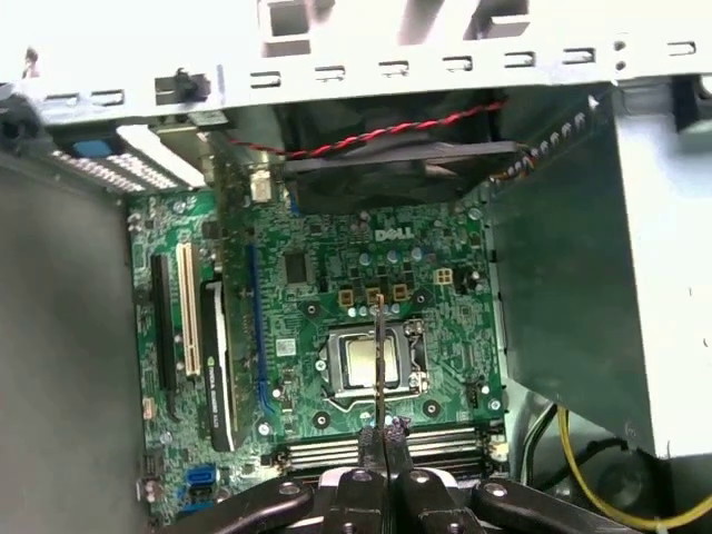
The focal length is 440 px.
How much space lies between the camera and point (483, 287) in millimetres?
305

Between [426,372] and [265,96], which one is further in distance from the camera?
[426,372]

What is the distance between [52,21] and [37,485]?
1.035 feet

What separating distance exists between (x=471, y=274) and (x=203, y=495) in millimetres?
232

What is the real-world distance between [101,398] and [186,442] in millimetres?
66

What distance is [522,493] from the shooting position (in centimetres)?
10.2

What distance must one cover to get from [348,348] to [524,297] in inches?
4.61

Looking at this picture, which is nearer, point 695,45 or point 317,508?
point 317,508

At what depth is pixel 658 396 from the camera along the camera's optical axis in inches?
6.40

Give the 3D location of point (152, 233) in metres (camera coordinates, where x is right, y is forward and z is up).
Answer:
(-0.139, 0.302, 0.027)

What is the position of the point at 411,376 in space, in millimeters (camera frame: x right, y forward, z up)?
(38, 300, -70)

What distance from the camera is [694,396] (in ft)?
0.533

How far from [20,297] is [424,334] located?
0.226m

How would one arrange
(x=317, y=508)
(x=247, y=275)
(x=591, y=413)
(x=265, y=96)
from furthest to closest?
(x=247, y=275)
(x=591, y=413)
(x=265, y=96)
(x=317, y=508)

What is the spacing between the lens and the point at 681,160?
0.166 metres

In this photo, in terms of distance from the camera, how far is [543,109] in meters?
0.213

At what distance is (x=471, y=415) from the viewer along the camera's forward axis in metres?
0.302

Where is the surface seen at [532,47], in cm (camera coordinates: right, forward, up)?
(6.2, 15.2, 7.9)

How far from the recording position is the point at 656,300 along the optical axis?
16.4cm

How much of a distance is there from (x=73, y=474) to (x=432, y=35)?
0.358m

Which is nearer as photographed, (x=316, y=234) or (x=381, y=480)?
(x=381, y=480)

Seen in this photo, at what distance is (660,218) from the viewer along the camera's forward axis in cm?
16.5

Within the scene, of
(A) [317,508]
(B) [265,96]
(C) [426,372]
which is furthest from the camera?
(C) [426,372]
